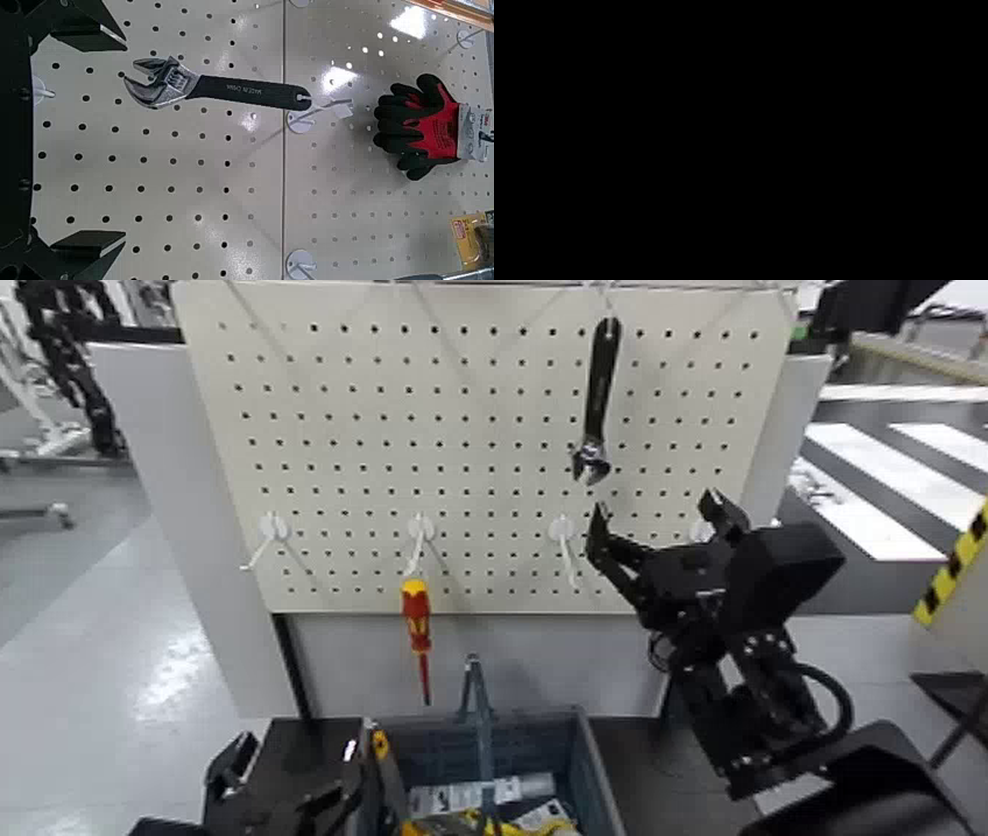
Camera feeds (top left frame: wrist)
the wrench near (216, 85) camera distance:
7.8 inches
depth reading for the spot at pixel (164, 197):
10.1 inches
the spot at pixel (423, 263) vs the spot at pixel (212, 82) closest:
the spot at pixel (212, 82)
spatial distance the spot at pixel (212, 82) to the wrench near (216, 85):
0.2 inches
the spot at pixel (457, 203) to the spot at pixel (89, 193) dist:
19.4 inches
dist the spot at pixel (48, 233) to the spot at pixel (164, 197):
4.0 inches
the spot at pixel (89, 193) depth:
9.3 inches
